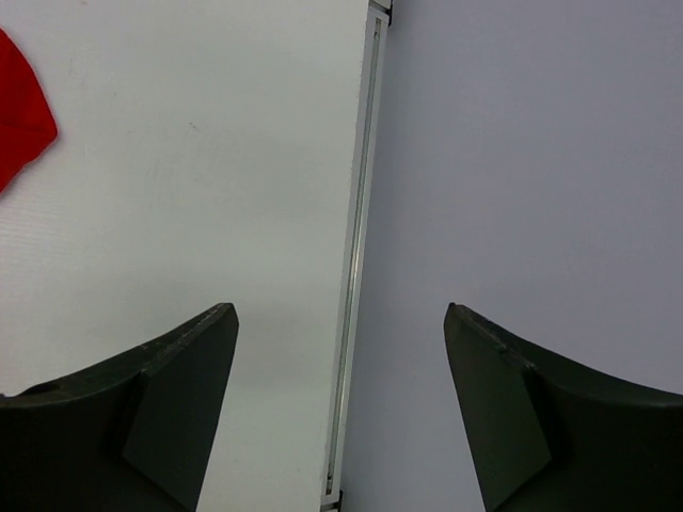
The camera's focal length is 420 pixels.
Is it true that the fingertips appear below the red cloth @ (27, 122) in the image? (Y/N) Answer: Y
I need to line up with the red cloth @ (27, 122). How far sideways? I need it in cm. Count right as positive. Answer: -23.5
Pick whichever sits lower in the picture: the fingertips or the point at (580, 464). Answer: the point at (580, 464)
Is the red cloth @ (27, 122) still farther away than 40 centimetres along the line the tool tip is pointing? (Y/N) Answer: N
